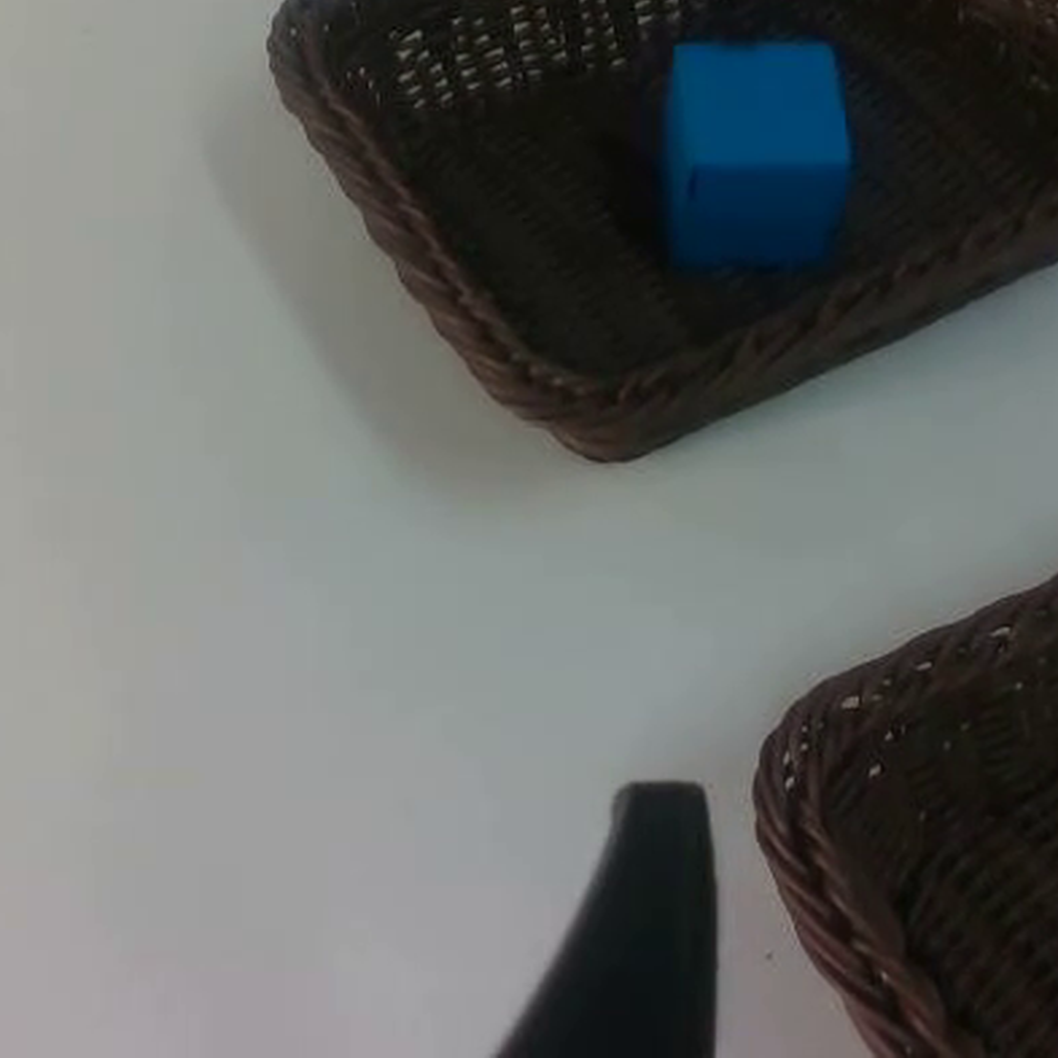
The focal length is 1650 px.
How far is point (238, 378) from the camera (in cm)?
51.9
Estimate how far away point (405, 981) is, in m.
0.42
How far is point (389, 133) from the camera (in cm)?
54.2
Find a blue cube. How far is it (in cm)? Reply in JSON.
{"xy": [757, 135], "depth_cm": 49.4}
